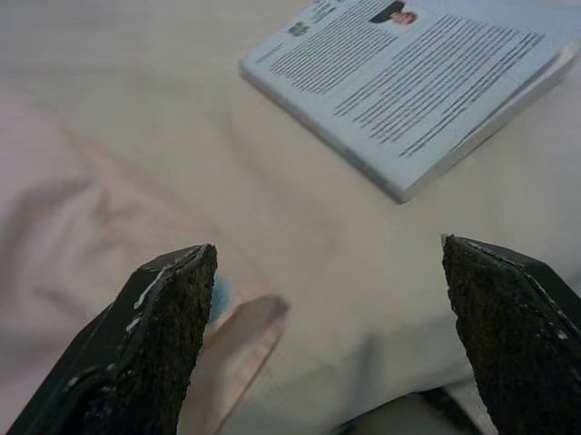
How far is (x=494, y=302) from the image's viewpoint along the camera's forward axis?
0.260 ft

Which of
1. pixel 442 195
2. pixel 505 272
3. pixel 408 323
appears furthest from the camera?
pixel 442 195

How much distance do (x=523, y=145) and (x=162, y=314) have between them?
0.22 metres

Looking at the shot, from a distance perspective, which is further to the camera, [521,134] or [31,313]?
[521,134]

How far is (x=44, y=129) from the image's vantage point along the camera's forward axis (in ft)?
0.50

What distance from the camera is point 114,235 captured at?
13.8 cm

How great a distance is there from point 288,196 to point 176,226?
8.7cm

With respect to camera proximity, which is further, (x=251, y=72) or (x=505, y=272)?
(x=251, y=72)

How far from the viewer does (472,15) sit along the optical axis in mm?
253

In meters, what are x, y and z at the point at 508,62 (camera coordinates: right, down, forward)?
(0.132, -0.097, 0.223)

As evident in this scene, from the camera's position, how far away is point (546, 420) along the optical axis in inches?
2.49

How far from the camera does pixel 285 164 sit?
243mm

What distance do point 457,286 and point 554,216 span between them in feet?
0.41

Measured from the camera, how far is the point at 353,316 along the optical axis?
0.18m

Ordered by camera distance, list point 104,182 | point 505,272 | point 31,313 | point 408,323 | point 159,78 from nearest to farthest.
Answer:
point 505,272 → point 31,313 → point 104,182 → point 408,323 → point 159,78

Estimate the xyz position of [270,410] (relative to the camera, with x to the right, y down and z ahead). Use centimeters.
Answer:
(-1.0, 9.1, 17.5)

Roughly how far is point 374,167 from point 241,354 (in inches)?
5.09

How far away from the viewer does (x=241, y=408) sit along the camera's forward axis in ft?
0.56

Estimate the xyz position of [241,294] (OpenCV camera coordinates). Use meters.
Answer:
(-0.018, 0.026, 0.131)

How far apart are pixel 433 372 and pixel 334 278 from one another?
6.8cm

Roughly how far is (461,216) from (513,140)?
0.06m

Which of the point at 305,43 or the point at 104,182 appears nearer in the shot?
the point at 104,182

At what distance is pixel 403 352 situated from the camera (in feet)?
0.58
